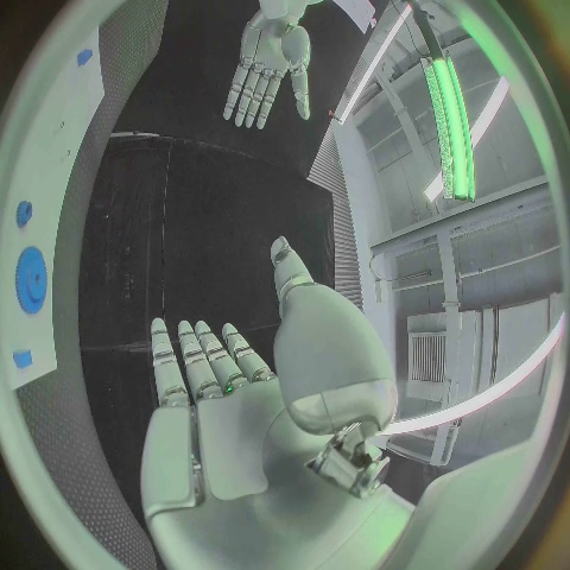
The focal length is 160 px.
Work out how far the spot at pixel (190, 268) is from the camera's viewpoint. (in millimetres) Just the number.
706
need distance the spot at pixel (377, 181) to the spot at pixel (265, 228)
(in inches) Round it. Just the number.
88
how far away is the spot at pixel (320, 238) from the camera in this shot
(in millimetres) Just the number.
1134
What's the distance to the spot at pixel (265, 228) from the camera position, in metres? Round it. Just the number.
0.92
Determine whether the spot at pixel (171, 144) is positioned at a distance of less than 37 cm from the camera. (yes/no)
no
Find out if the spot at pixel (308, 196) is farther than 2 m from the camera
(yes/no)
no
